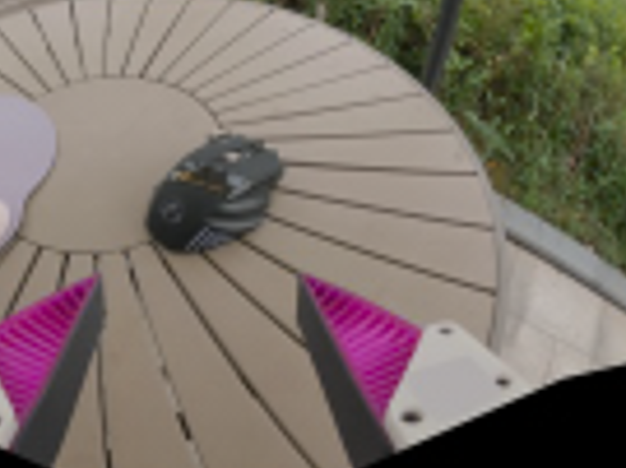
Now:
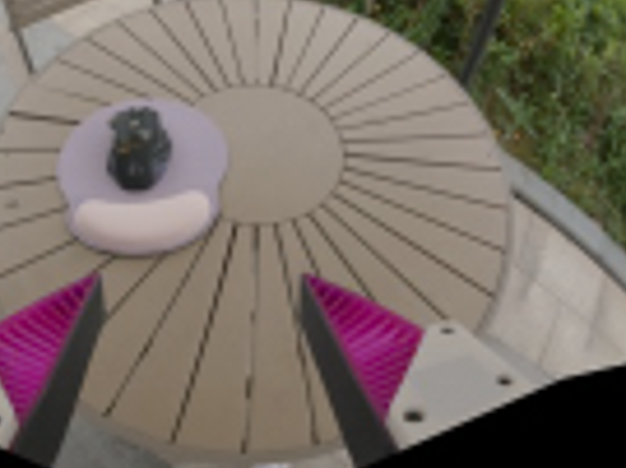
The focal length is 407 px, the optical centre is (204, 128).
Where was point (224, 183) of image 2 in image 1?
[38, 192]
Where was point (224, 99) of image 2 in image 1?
[76, 93]
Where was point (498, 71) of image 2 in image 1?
[466, 94]
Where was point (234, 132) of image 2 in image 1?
[73, 129]
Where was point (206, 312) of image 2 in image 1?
out of view
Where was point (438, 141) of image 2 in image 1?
[375, 139]
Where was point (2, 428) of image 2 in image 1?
on the gripper
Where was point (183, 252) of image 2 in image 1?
out of view
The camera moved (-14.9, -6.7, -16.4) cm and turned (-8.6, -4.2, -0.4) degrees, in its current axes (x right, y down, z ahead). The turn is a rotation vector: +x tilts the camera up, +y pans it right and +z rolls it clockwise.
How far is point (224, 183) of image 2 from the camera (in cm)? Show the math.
In image 1: (38, 192)
Lens distortion: too large to triangulate
Depth by eye: about 52.8 cm
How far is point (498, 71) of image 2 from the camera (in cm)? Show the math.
In image 1: (466, 94)
Lens distortion: too large to triangulate
Depth by eye: about 139.9 cm
